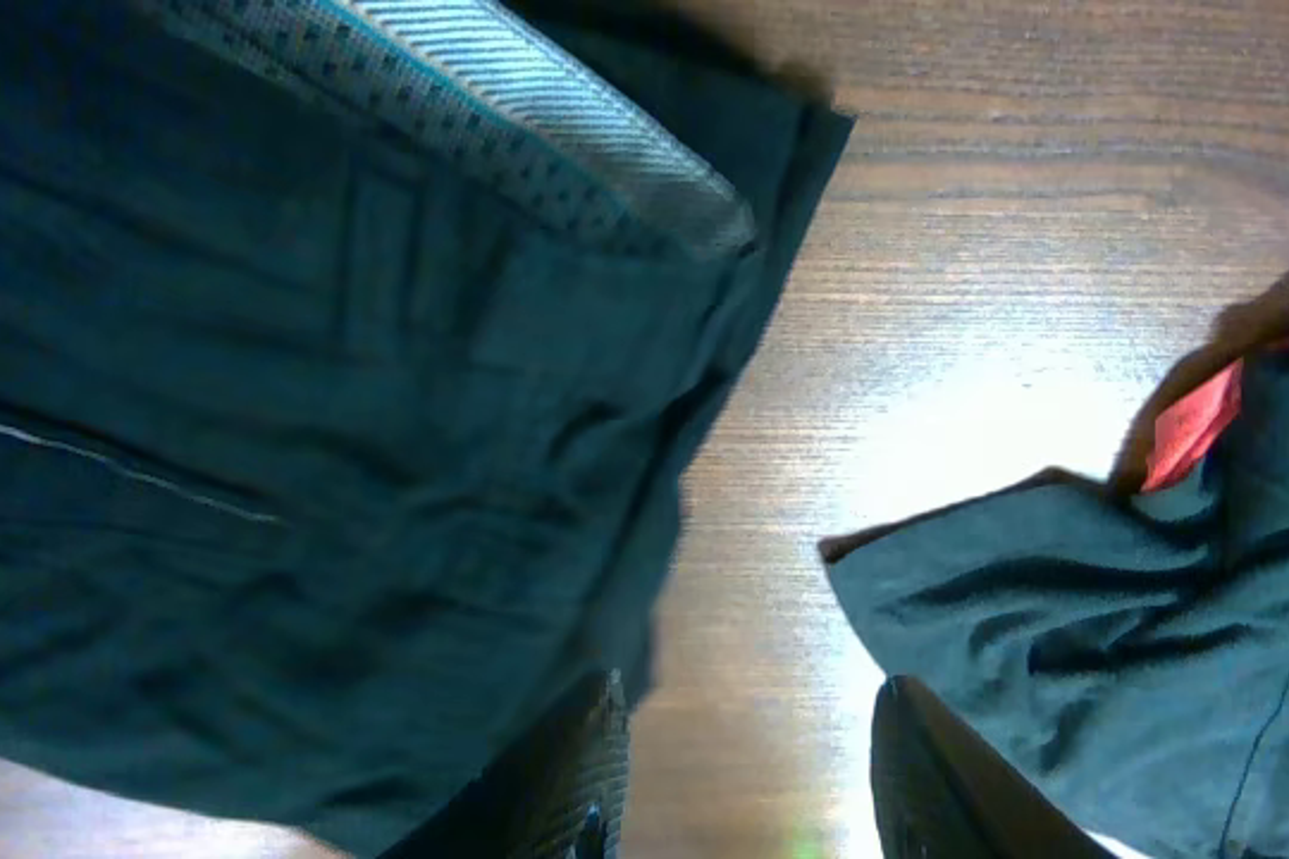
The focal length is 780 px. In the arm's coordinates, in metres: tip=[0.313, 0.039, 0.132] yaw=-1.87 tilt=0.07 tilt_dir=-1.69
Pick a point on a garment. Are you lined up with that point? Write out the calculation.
Garment: pixel (1218, 645)
Spot straight below the gripper: (716, 351)
Offset right in the picture ≈ 0.154 m
Offset up in the picture ≈ -0.090 m
Picture right, in the arm's axes = (cos(yaw), sin(yaw)) = (cos(-1.87), sin(-1.87)) = (-0.295, -0.956)
Picture up, in the arm's axes = (-sin(yaw), cos(yaw)) = (0.956, -0.295)
Move = offset right × picture right + offset up × picture up = 0.154 × (-0.295, -0.956) + (-0.090) × (0.956, -0.295) = (-0.131, -0.121) m
New position = tip + move = (0.313, 0.039) + (-0.131, -0.121) = (0.182, -0.082) m
Distance to move = √((-0.131)² + (-0.121)²) = 0.178 m
Lined up (within 0.02 m)? 0.178 ≥ 0.02, so no
